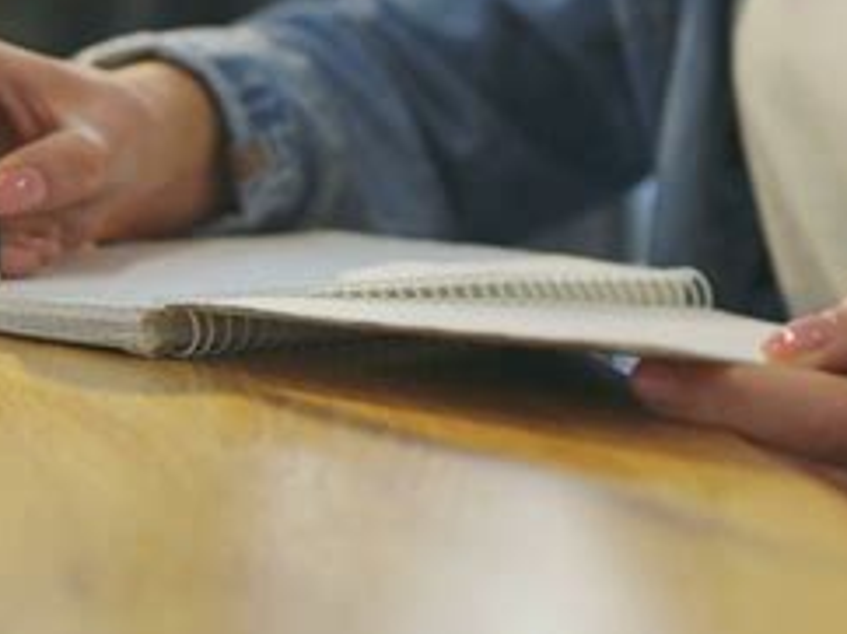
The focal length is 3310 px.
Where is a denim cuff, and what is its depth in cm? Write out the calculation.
Pixel: (243, 117)
Endpoints: (176, 33), (309, 218)
Apparent span = sqrt((309 - 176)**2 + (218 - 33)**2) = 228 px
Actual span ~ 7.5 cm
Depth = focal length * actual span / apparent span = 3310 * 7.5 / 228 = 108.9 cm
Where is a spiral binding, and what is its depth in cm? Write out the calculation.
Pixel: (474, 285)
Endpoints: (173, 320), (705, 278)
Apparent span = sqrt((705 - 173)**2 + (320 - 278)**2) = 534 px
Actual span ~ 14.2 cm
Depth = focal length * actual span / apparent span = 3310 * 14.2 / 534 = 88.0 cm
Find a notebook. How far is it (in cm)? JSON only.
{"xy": [309, 295], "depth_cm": 84.2}
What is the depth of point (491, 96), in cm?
121.3
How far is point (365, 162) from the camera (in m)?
1.139
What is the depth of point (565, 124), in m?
1.241
